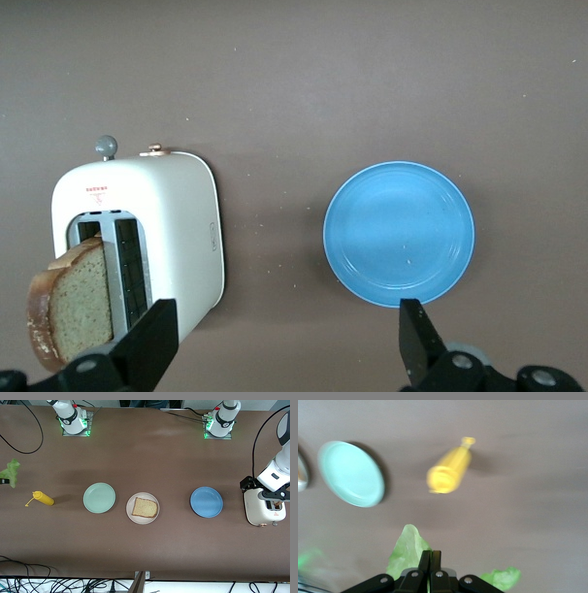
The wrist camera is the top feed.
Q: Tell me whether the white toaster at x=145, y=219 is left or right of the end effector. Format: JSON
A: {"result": "left"}
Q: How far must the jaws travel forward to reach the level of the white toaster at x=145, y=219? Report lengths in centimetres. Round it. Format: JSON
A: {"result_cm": 22}
